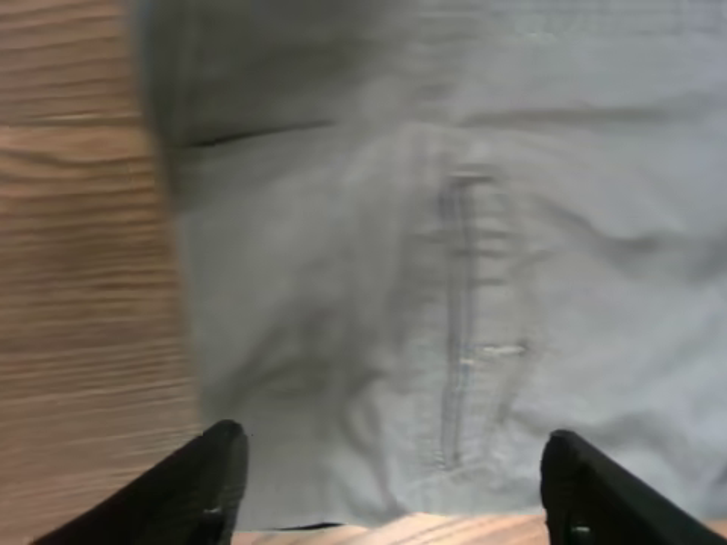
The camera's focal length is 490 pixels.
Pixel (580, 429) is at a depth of 23.7 cm.
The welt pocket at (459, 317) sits 20.8 cm from the camera.
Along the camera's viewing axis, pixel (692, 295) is 22.1 cm out.
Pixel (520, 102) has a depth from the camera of 18.1 cm.
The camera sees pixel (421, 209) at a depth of 19.0 cm.
